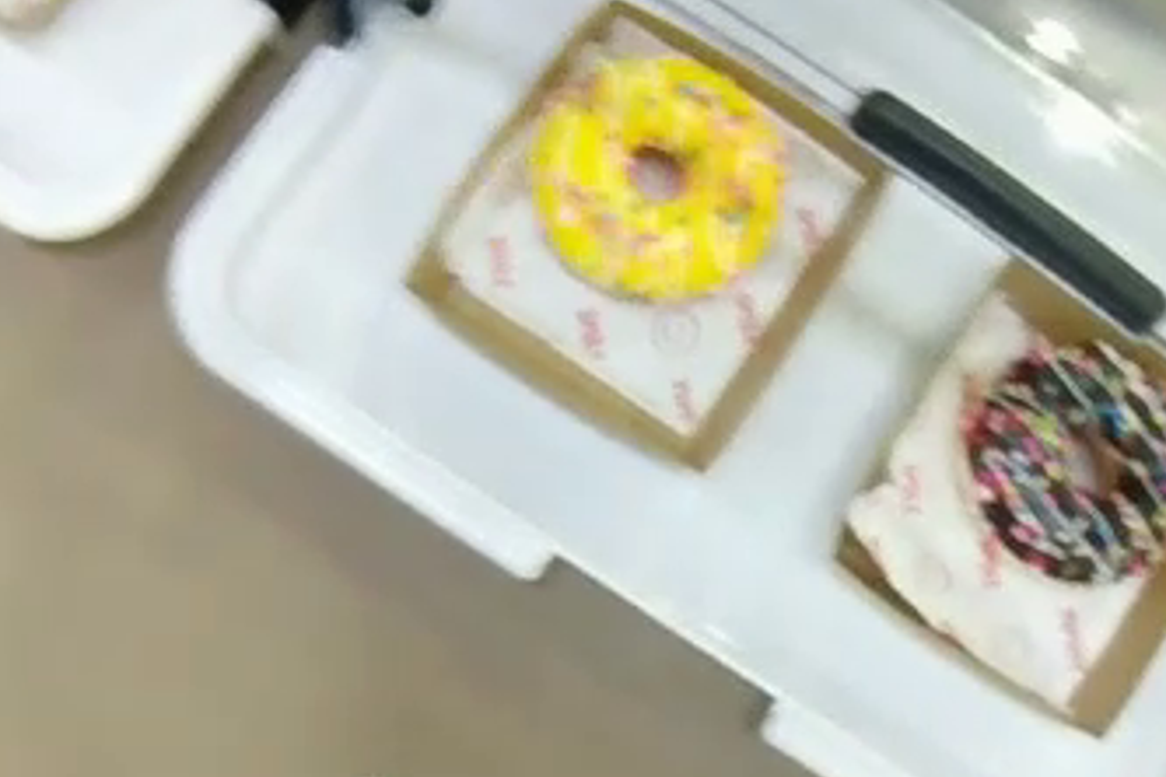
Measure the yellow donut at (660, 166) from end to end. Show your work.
Real size ≈ 9.2 cm
Edges: (533, 178), (782, 178)
Apparent size = 782 − 533 = 249 px
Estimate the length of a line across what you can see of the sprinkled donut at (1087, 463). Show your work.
Real size ≈ 8.7 cm
Edges: (1013, 551), (1148, 376)
Apparent size = √((1148 − 1013)² + (551 − 376)²) = 221 px
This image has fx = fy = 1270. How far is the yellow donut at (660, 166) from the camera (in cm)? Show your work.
Distance = focal length × real size / apparent size = 1270 × 9.2 / 249 = 46.9 cm
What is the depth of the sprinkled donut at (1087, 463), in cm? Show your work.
Distance = focal length × real size / apparent size = 1270 × 8.7 / 221 = 50.0 cm
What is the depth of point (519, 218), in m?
0.465
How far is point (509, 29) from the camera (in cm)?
47.6
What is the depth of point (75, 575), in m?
0.452
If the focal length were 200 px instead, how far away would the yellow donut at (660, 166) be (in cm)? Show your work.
Distance = focal length × real size / apparent size = 200 × 9.2 / 249 = 7.4 cm
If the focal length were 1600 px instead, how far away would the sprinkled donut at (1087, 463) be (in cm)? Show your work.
Distance = focal length × real size / apparent size = 1600 × 8.7 / 221 = 63.0 cm
